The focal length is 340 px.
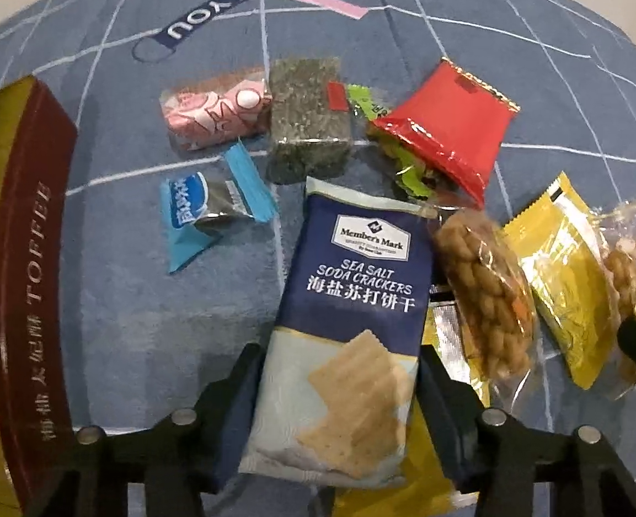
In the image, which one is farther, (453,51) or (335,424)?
(453,51)

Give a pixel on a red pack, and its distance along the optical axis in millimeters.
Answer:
(448, 138), 139 millimeters

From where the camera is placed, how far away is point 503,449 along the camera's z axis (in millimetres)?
59

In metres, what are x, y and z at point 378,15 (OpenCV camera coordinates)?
(0.041, -0.177, 0.198)

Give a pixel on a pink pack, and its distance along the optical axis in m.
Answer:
[217, 111], 0.132 m

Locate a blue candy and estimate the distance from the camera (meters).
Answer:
(203, 209), 0.124 meters

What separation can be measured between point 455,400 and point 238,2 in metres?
0.272

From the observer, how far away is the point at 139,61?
0.570 feet

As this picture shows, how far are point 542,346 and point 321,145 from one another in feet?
0.483

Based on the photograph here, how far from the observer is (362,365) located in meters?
0.105

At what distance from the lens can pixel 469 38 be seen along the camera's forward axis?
0.662ft

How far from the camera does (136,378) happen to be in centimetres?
12.7

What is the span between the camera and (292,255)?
0.147 metres

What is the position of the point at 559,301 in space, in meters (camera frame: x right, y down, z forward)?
(0.117, 0.021, 0.134)

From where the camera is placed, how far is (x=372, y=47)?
18.6cm

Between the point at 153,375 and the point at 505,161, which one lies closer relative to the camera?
the point at 153,375

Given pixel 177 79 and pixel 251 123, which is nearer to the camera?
pixel 251 123

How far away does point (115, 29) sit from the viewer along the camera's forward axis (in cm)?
18.3

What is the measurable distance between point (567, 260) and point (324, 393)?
134mm

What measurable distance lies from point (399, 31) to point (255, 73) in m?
0.128

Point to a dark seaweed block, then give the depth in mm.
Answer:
(308, 122), 136 mm
